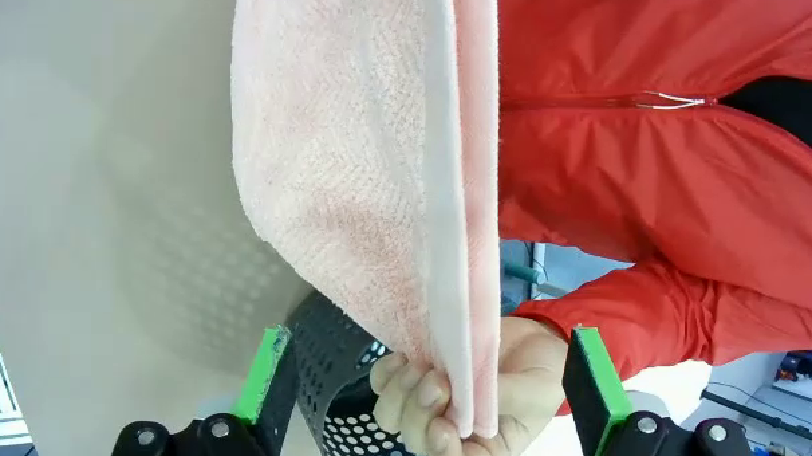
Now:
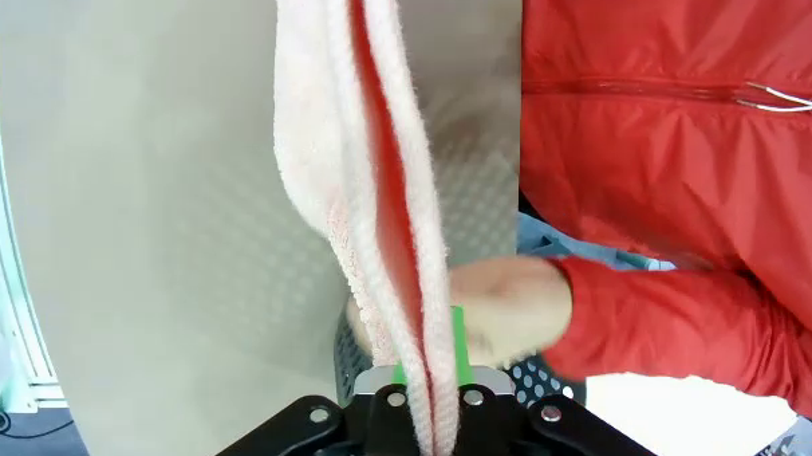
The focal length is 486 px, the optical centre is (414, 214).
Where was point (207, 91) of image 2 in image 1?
[165, 119]
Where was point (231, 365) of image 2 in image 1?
[186, 378]
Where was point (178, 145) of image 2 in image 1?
[138, 169]
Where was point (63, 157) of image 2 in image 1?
[27, 180]
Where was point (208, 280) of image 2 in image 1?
[165, 296]
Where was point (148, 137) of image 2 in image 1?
[110, 161]
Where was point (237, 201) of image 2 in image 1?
[191, 221]
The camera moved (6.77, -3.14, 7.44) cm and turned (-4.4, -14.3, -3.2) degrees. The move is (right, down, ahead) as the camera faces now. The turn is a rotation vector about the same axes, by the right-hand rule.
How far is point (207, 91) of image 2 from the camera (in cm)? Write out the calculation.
Match in image 1: (165, 119)
Lens distortion: too large to triangulate
Estimated depth: about 44.9 cm
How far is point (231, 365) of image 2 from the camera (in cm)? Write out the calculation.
Match in image 1: (186, 378)
Lens distortion: too large to triangulate
Estimated depth: about 52.8 cm
